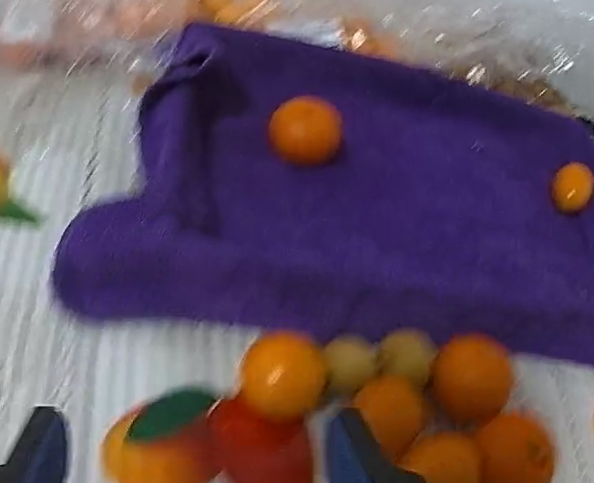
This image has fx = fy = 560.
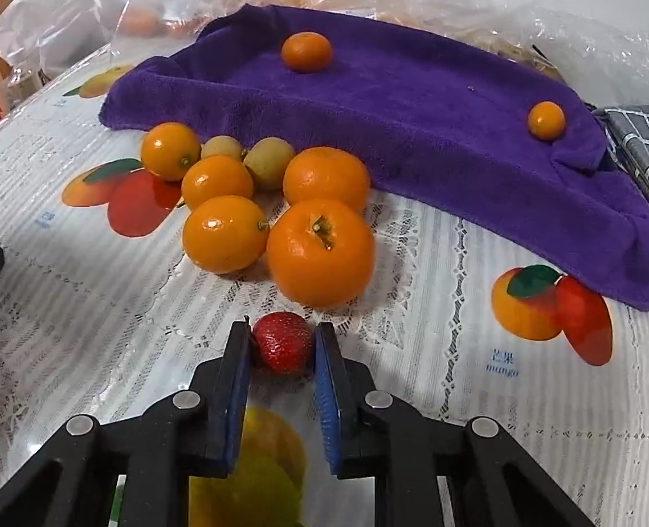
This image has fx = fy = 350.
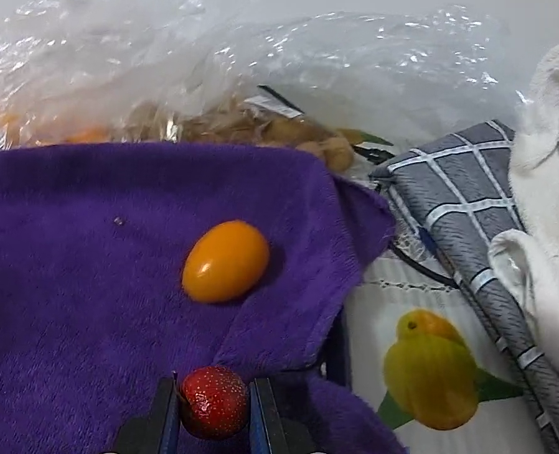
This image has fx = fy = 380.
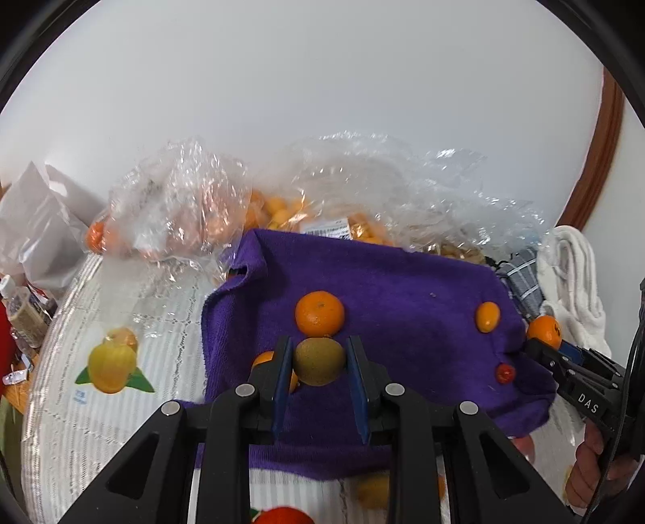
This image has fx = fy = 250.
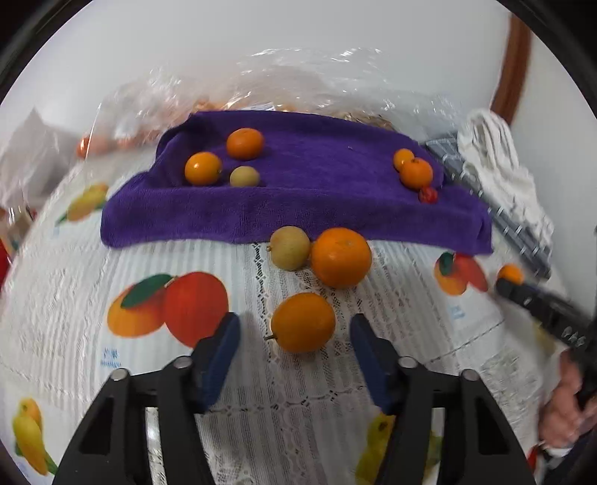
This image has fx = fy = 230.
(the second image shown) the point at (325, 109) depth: 0.16 m
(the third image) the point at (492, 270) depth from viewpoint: 0.17 m
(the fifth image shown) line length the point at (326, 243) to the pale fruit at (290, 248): 0.02 m
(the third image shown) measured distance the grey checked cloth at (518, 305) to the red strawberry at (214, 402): 0.14 m
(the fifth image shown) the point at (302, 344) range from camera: 0.11 m
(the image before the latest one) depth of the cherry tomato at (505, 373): 0.19 m
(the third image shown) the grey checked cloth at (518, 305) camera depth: 0.15 m
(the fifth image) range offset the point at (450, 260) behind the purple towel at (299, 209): 0.03 m
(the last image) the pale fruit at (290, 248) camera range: 0.14 m
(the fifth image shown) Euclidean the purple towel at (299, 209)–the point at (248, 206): 0.03 m
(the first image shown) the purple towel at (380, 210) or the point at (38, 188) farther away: the purple towel at (380, 210)
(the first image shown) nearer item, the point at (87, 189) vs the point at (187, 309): the point at (187, 309)
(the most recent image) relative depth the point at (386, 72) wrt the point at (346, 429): 0.18 m
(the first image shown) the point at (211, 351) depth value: 0.23 m
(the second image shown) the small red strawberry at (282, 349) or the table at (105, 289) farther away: the table
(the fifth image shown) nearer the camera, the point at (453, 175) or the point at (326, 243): the point at (326, 243)
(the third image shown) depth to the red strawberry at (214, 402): 0.10 m
